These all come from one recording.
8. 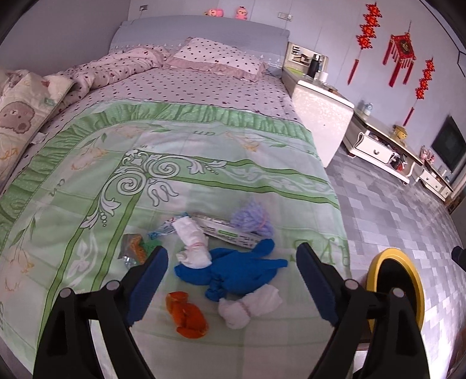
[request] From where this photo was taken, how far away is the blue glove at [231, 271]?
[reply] Roughly 9.4in
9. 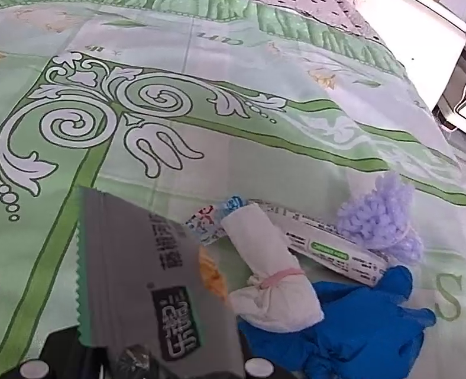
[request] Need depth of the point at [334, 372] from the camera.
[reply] Roughly 7.6in
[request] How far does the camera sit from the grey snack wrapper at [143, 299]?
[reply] Roughly 3.2in
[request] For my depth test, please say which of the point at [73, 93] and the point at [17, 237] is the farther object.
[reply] The point at [73, 93]
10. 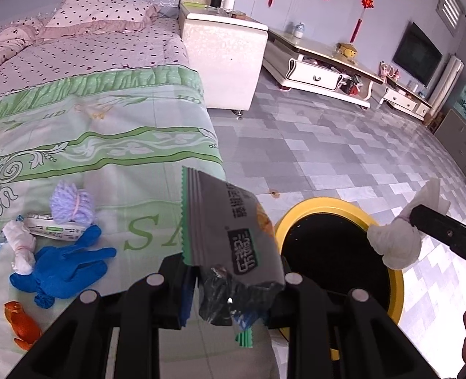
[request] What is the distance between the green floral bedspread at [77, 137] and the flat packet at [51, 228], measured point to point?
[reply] Roughly 8.2in
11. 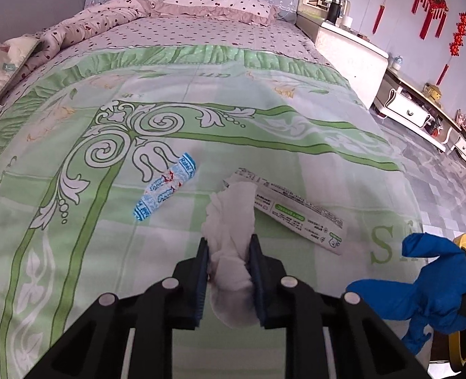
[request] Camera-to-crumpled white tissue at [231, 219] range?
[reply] Roughly 5.0in
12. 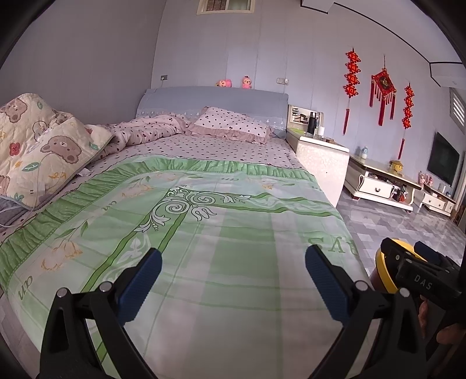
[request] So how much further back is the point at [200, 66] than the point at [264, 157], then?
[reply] Roughly 35.9in
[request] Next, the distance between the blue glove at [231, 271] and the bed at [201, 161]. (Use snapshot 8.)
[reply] Roughly 11.2in
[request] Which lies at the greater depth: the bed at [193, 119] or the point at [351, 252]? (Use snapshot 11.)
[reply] The bed at [193, 119]
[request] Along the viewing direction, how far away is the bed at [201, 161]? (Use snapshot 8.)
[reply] Roughly 17.5in
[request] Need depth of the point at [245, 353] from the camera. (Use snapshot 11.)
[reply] Roughly 5.1in
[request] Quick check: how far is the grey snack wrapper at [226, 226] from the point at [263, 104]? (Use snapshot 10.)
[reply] Roughly 63.9in
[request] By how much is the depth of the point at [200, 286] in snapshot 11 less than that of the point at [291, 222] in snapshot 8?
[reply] 10.6in
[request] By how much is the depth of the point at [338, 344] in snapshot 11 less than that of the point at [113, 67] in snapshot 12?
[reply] 49.8in
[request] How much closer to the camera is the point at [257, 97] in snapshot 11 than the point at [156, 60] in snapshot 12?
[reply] 63.9in
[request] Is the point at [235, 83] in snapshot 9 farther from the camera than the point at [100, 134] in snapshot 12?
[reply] No
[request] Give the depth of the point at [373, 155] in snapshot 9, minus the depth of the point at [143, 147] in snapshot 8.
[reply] -3.0in
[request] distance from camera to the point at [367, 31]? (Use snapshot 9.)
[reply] Roughly 30.1in
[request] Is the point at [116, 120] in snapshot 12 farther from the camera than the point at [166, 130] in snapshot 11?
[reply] Yes
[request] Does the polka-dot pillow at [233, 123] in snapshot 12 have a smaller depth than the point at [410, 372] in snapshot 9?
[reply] No
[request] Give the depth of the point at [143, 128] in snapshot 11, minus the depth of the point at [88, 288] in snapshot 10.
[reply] 2.3in
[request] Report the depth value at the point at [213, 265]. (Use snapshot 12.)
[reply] Roughly 12.1in
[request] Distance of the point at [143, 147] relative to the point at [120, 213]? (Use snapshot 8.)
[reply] Roughly 8.6in
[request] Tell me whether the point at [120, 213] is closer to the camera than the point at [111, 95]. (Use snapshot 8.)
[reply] Yes
